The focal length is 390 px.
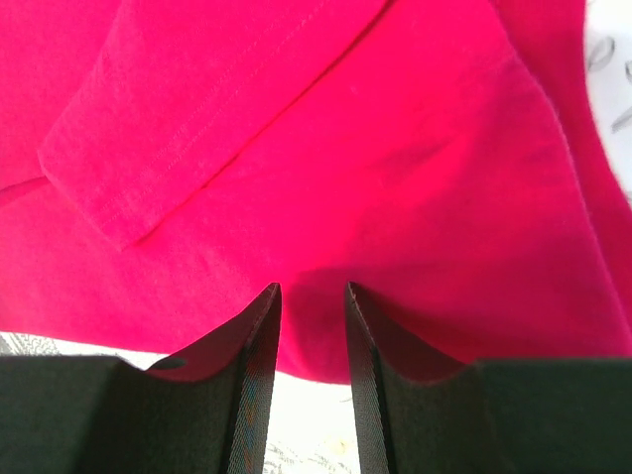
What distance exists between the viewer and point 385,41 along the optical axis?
0.108m

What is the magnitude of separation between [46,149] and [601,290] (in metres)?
0.228

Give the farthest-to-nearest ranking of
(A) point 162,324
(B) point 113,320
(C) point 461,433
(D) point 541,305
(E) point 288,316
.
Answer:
1. (B) point 113,320
2. (A) point 162,324
3. (E) point 288,316
4. (D) point 541,305
5. (C) point 461,433

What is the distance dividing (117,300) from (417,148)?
8.25 inches

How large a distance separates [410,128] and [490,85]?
0.023m

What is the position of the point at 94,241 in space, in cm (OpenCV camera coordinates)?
(-13.3, 0.3, 23.3)

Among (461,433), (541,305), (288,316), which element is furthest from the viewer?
(288,316)

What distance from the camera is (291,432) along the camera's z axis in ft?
0.670

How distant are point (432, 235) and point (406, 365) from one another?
58 millimetres

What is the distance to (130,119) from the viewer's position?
0.511 feet

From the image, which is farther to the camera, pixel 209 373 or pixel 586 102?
pixel 586 102

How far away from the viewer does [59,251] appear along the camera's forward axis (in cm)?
26.4

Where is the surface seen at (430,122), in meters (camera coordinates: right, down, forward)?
(0.032, -0.032, 0.110)

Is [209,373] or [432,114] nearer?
[209,373]

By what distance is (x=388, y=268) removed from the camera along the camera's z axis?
5.30 inches

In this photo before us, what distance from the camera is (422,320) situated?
0.444 ft

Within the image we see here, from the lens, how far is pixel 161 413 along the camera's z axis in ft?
0.144

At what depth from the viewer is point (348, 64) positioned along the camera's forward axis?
11.6 cm

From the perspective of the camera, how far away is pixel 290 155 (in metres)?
0.136

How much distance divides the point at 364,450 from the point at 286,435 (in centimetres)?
13.1

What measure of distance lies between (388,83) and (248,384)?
8.8cm

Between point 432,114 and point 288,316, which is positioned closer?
point 432,114

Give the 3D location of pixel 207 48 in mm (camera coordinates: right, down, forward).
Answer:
(-36, -63, 129)
